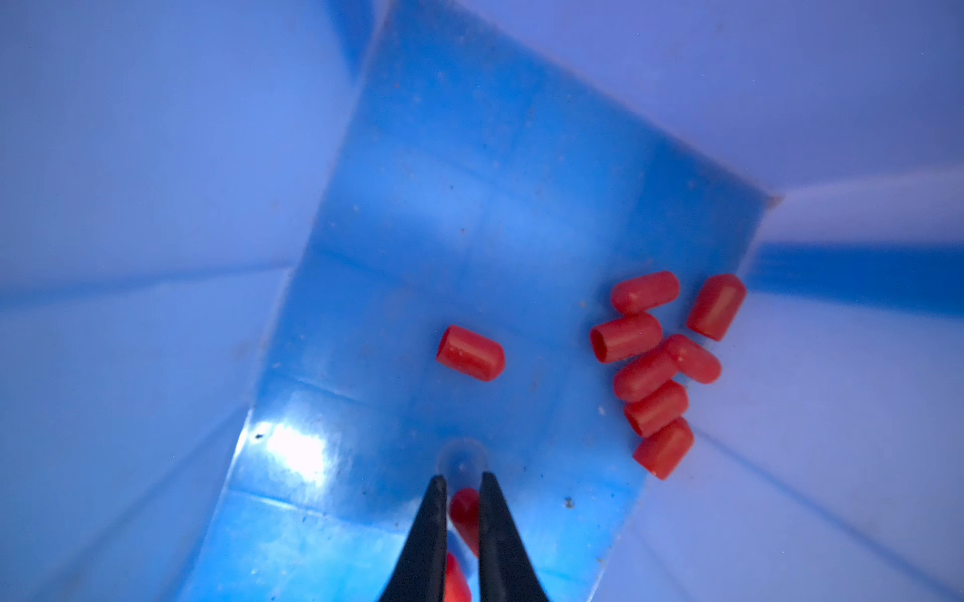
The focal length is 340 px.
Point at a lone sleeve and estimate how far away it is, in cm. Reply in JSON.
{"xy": [470, 353], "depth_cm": 9.5}
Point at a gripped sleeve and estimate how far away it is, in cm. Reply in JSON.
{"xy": [466, 514], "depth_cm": 10.0}
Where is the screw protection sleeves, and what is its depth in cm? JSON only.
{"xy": [652, 365], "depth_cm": 10.3}
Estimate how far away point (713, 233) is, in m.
0.106
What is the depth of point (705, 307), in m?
0.103
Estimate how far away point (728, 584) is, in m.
0.084
